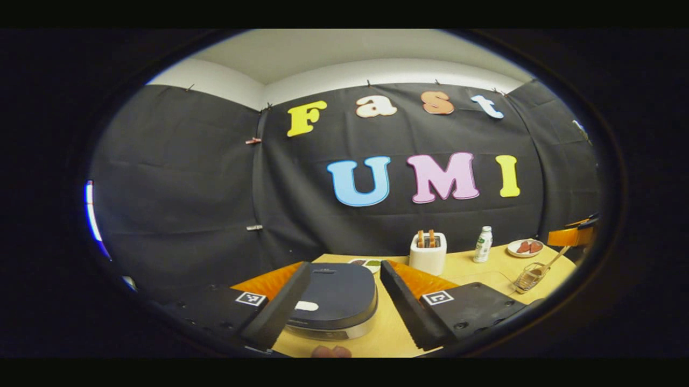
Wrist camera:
If I'm looking through this camera, how far away is the spot at (269, 259)? Report lengths in cm. Number only.

106.9

Looking at this photo, what's the depth of the spot at (293, 77)? Report lengths in cm. Number only.

111.0

So which is further, the spot at (384, 316) or the spot at (276, 219)?

spot at (276, 219)

Would you say the spot at (248, 303) is behind the spot at (442, 269), depth-wise, from the camera's view? (yes/no)

No

How much distance separates the camera from the spot at (257, 175)? Report lengths in cm. Number only.

109.4

The spot at (269, 259) to the spot at (442, 269), how far? Report lengths in cm. Number only.

108.8

